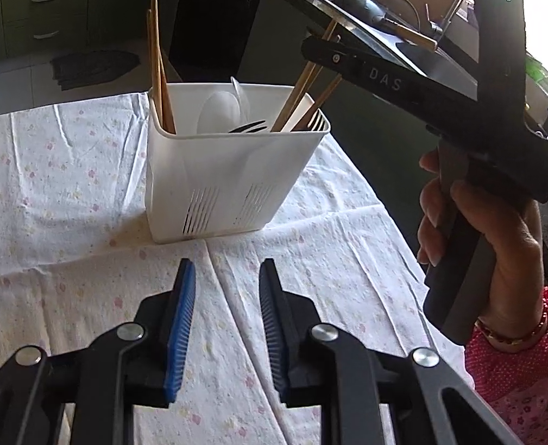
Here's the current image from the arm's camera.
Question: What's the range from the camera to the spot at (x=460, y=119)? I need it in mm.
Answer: About 129 mm.

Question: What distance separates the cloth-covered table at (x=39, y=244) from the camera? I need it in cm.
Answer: I'd estimate 27.8 cm.

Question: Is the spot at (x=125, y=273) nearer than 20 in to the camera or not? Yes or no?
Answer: Yes.

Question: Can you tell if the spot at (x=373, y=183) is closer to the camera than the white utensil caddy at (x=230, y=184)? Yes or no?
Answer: No.

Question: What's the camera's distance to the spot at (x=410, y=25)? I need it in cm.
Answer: That's 93.9 cm.

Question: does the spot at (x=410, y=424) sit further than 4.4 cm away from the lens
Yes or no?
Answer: Yes.

